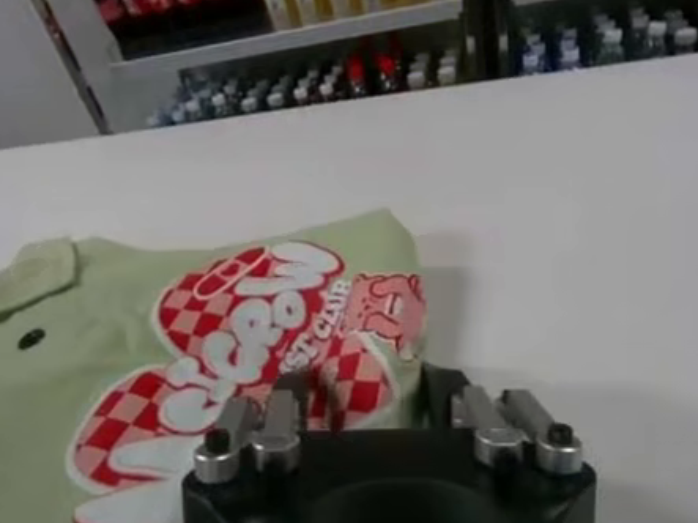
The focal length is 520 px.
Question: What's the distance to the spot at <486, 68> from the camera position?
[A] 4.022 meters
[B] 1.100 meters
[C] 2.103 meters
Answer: [B]

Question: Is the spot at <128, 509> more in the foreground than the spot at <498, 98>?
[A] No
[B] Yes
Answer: [B]

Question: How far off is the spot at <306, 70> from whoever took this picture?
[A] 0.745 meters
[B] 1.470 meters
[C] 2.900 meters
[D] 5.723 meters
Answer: [B]

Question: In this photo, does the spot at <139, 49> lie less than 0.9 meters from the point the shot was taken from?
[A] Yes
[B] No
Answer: [B]

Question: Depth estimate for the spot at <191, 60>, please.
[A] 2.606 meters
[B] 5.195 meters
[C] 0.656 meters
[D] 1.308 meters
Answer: [D]

